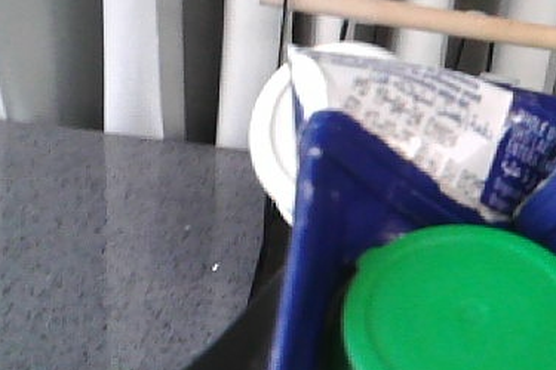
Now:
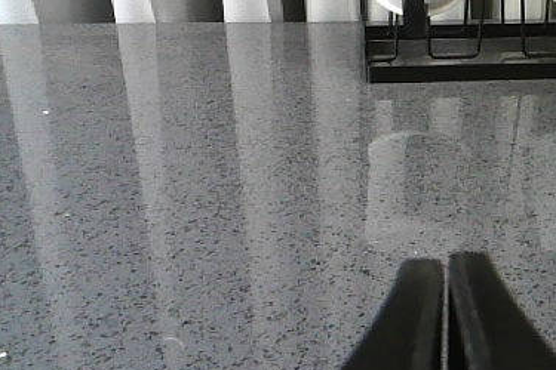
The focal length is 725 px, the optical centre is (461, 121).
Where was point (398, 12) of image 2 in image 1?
hidden
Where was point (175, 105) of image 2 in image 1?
out of view
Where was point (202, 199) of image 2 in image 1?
out of view
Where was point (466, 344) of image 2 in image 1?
on the gripper
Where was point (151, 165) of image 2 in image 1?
out of view
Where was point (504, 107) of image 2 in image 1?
out of view
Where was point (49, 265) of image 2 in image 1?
out of view
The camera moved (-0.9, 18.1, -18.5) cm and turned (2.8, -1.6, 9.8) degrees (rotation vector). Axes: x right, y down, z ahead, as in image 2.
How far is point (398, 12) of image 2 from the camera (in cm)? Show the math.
In image 1: hidden, so can't triangulate
Estimated depth ≈ 58.9 cm
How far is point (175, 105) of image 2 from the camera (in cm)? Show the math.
In image 1: out of view, so can't triangulate
Estimated depth ≈ 52.9 cm
